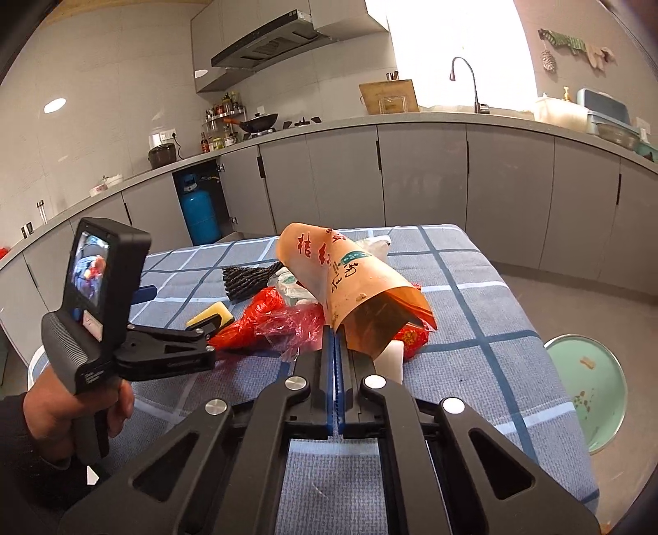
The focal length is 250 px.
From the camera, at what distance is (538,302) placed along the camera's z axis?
2.841 ft

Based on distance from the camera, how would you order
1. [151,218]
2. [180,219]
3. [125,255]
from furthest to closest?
[180,219] → [151,218] → [125,255]

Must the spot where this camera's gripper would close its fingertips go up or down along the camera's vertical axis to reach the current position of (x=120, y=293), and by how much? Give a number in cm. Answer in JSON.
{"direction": "up", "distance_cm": 2.2}

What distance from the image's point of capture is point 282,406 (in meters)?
0.068

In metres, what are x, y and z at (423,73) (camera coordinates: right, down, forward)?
(0.603, -1.265, 1.180)

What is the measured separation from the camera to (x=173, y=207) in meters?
1.454

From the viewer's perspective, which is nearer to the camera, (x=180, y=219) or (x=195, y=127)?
(x=180, y=219)

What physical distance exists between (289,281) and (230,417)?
24.6 cm

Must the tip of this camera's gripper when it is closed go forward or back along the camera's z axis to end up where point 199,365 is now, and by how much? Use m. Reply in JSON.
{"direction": "forward", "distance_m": 0.039}

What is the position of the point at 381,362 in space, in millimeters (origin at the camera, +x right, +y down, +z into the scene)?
(41, 73, 189)

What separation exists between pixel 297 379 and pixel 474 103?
1666mm

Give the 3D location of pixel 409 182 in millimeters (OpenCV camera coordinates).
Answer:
(386, -421, 1127)

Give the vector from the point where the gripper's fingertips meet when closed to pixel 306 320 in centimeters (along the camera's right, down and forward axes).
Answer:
(-2.3, 1.0, 10.5)

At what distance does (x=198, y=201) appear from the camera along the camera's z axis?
5.639 ft

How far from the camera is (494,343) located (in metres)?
0.220

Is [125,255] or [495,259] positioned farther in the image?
[495,259]

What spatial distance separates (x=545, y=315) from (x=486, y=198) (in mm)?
594

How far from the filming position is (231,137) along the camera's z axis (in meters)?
1.814

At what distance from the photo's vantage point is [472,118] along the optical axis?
0.801m

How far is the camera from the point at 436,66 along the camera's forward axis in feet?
3.627

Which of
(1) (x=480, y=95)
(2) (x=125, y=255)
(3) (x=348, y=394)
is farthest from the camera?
(1) (x=480, y=95)

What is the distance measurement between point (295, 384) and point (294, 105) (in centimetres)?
220.2

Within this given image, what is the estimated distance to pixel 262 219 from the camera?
1.776 m

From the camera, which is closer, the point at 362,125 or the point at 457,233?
the point at 457,233

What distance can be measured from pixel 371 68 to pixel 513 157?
116.0 centimetres

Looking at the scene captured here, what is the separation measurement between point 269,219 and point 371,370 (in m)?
1.757

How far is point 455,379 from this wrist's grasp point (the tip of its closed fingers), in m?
0.147
